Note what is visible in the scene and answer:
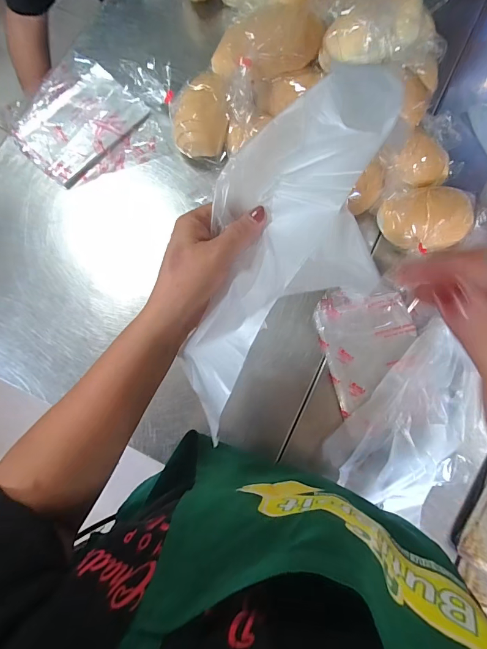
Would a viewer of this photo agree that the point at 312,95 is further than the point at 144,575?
Yes

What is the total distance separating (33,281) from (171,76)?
0.391 metres

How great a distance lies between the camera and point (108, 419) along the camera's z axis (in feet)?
0.943

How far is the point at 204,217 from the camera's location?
0.298 m

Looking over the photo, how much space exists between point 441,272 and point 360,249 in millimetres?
141

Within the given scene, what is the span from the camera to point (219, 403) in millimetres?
278

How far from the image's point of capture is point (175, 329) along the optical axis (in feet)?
0.944

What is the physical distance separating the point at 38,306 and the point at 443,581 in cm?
56.0

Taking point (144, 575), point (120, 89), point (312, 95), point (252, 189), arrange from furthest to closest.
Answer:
point (120, 89)
point (252, 189)
point (312, 95)
point (144, 575)

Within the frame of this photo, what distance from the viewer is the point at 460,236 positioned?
0.502m

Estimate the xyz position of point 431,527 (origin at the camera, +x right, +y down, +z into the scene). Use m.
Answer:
(0.241, 0.260, 0.462)

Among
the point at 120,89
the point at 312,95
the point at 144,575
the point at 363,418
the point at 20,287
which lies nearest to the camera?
the point at 144,575

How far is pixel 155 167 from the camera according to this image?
0.586m

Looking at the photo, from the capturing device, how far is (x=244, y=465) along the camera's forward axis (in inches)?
13.47

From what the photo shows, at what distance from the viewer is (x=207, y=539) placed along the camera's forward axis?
0.213 meters

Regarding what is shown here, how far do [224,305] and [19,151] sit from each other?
0.515 metres

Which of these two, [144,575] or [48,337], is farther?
[48,337]

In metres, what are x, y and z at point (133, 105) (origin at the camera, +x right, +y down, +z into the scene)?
(-0.181, -0.362, 0.594)

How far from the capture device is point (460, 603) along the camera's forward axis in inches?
8.55

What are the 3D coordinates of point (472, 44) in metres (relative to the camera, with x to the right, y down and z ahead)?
(0.389, -0.477, 0.613)

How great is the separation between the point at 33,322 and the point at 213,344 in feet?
1.233

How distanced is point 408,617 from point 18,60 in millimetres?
1539

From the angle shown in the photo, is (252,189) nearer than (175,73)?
Yes
